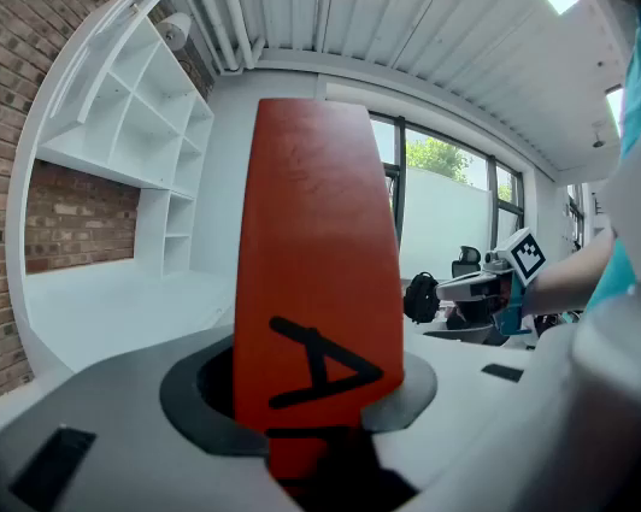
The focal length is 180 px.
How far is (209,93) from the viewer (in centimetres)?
114.8

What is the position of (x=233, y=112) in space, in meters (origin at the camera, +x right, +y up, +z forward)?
(-0.788, 1.329, 1.253)

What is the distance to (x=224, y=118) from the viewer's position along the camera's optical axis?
1.250 m

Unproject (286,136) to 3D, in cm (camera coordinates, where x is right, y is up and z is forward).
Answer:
(-1.5, 5.7, 7.4)

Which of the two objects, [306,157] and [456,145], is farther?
[456,145]

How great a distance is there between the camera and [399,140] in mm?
1761

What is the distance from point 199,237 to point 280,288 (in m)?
1.669

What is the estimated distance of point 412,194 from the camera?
1.924m

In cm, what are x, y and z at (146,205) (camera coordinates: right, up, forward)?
(-97.7, 26.4, 72.6)

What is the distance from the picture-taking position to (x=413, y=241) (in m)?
1.986

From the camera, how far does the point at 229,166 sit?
132.6 cm

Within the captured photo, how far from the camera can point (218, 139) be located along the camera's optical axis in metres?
1.272

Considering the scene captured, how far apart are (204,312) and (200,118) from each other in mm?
1333

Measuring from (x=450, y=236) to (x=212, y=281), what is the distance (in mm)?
2552

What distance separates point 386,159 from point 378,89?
76.4 cm

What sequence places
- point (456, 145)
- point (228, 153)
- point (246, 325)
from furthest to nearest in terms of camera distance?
point (456, 145)
point (228, 153)
point (246, 325)

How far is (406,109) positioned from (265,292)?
7.994ft

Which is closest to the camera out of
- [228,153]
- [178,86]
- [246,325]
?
[246,325]

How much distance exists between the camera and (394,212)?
1.876m

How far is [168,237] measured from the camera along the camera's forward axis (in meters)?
1.012

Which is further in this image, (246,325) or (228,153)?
(228,153)

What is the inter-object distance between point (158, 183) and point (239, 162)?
82.3cm

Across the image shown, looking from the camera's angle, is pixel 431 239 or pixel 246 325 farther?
pixel 431 239
